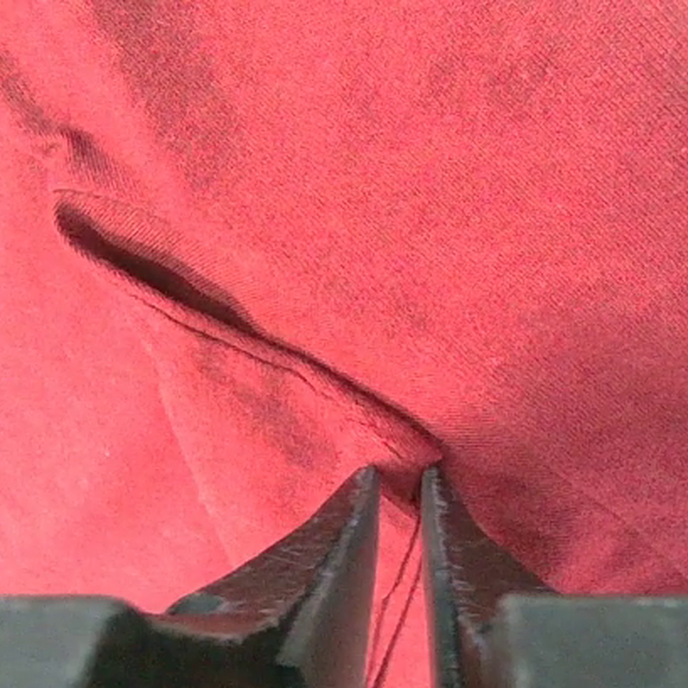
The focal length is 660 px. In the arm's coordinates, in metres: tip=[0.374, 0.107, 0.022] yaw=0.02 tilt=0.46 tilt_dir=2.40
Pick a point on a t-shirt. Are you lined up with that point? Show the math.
T-shirt: at (425, 452)
Where the gripper would land: (398, 482)
Offset right in the picture: about 0.006 m
Offset up in the picture: about 0.009 m
Picture right, in the arm's axes = (cos(yaw), sin(yaw)) = (cos(0.02), sin(0.02)) = (1.000, 0.020)
Picture up, in the arm's axes = (-sin(yaw), cos(yaw)) = (-0.020, 1.000)
Move = offset right * picture right + offset up * picture up = 0.006 * (1.000, 0.020) + 0.009 * (-0.020, 1.000) = (0.006, 0.009) m
Target = tip + move = (0.374, 0.107) + (0.006, 0.009) = (0.380, 0.116) m
Length of the move = sqrt(0.006^2 + 0.009^2) = 0.011 m
Lined up (within 0.02 m)? 0.011 < 0.02, so yes
